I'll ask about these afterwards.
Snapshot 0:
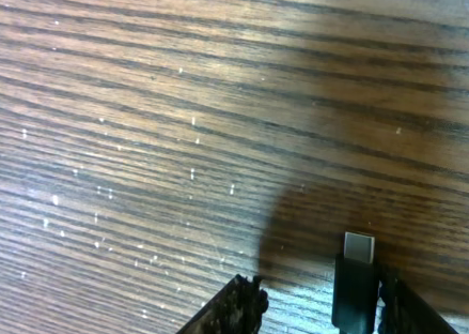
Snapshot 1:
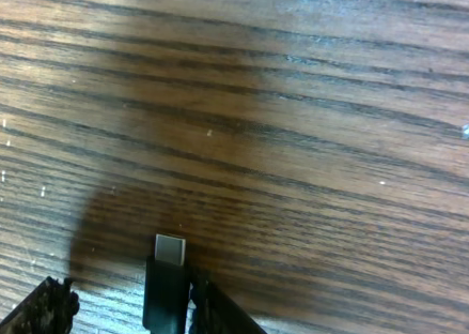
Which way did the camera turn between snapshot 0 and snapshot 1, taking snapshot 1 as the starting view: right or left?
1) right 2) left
2

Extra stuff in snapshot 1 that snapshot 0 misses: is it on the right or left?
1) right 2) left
1

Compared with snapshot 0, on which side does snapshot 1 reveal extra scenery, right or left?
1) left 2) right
2

